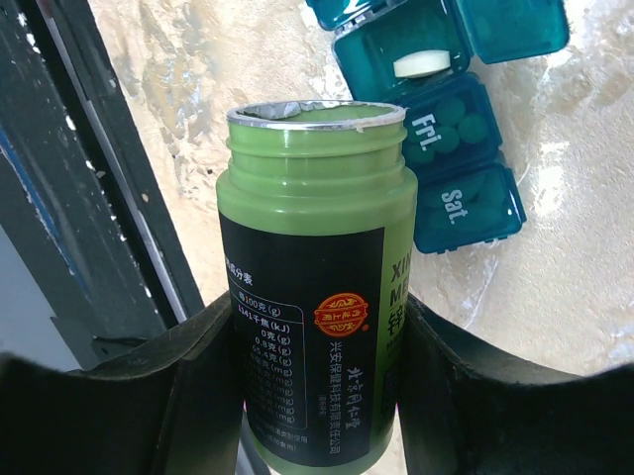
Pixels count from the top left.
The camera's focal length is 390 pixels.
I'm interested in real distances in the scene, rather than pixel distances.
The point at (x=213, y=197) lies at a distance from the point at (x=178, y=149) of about 0.029 meters.
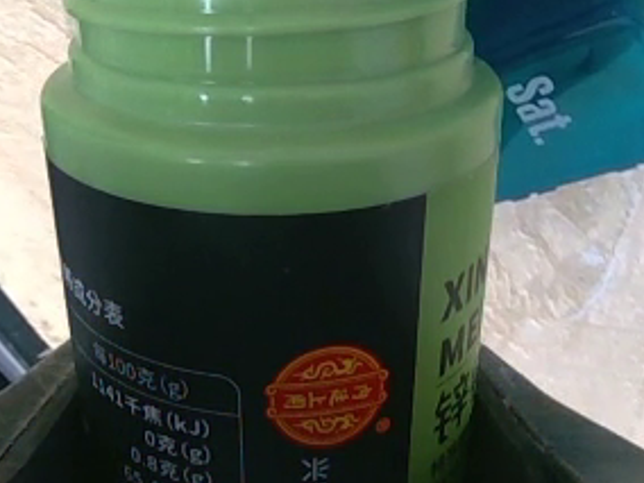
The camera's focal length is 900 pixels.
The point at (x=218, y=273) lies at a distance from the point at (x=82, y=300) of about 0.020 meters.
